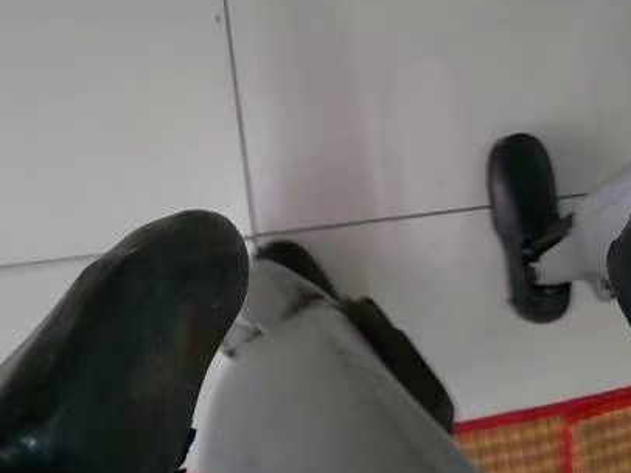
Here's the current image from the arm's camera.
<question>Determine the distance from the surface at (383, 106) to the surface at (404, 290). Answer in millimeters.</question>
<answer>185</answer>
<question>What's the 3D distance the surface at (563, 391) to the surface at (156, 461), in millimeters?</question>
<answer>636</answer>
<question>What distance separates the surface at (383, 106) from the camera, in millimeters?</question>
<answer>624</answer>
<question>From the camera's point of view, which is nearer: the surface at (171, 301) or the surface at (518, 234)?</question>
<answer>surface at (171, 301)</answer>
